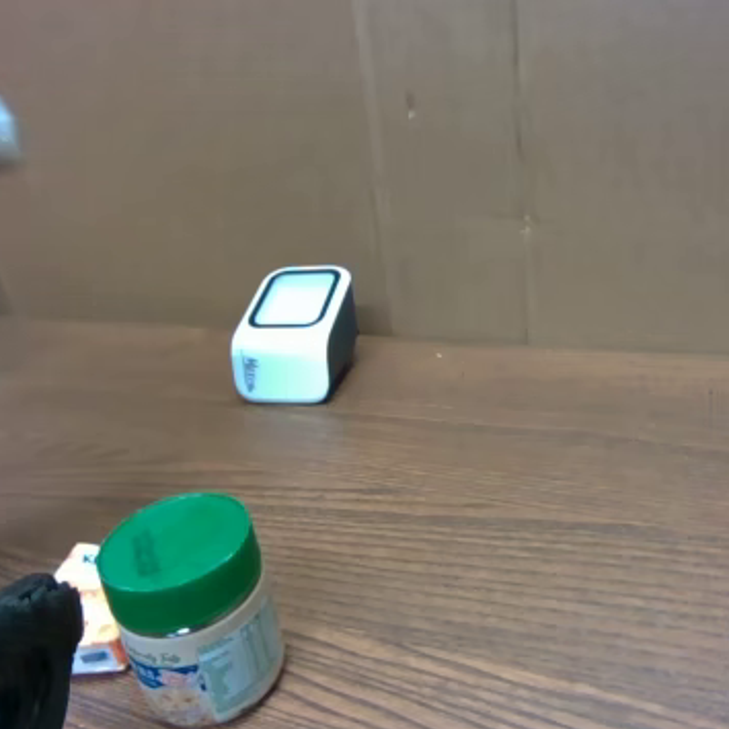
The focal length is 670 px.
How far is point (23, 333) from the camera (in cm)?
84.2
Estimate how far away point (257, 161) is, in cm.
68.8
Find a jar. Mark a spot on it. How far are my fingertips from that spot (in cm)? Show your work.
Where the fingertips would meet: at (417, 611), depth ≈ 9.5 cm
Jar: at (181, 565), depth ≈ 27.0 cm
Forward = object depth - fingertip depth = 27.0 - 9.5 = 17.5 cm
Right of the fingertips ≈ -9.7 cm
Down from the fingertips ≈ 4.6 cm
Distance = √(forward² + right² + down²) = √(17.5² + (-9.7)² + 4.6²) = 20.5 cm
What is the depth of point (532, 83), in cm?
55.1
